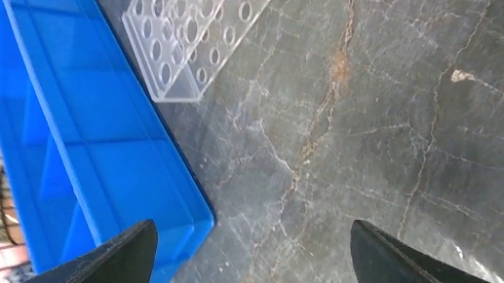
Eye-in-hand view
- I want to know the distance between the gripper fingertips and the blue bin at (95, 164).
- 151 mm
